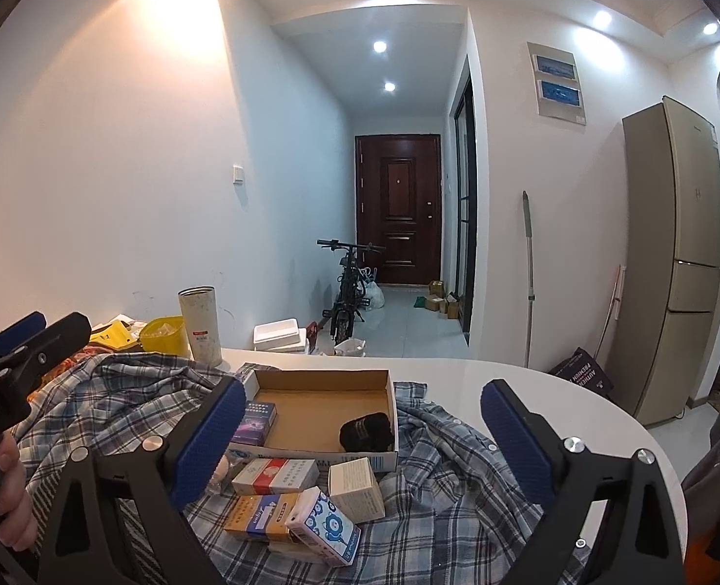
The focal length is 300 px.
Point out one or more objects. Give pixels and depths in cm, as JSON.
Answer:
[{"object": "dark pouch", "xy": [367, 431], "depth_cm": 34.0}, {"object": "plaid shirt", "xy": [440, 507], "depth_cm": 25.0}, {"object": "cardboard box", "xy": [320, 400], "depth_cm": 46.5}, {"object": "purple pack", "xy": [259, 422], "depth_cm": 38.4}]

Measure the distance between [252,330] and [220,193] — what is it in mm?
759

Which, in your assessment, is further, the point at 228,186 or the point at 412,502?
the point at 228,186

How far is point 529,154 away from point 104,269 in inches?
73.83

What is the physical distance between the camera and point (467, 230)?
8.218ft

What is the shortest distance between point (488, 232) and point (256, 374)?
134.0 cm

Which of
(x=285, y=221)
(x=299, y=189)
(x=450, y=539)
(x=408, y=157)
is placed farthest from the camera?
(x=408, y=157)

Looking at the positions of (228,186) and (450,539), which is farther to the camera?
(228,186)

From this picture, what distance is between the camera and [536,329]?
4.792ft

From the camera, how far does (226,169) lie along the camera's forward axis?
1.249m

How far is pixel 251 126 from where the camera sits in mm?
1402

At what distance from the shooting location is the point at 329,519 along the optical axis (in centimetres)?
20.4

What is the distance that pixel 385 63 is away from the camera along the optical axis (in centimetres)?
210.9

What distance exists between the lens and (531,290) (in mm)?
1373

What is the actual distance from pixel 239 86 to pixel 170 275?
3.416ft

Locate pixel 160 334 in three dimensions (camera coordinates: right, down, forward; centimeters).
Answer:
(-42.2, 8.8, 52.9)

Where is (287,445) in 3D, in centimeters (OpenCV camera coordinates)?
(-9.9, 20.8, 36.4)

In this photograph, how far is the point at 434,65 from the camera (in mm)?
2044
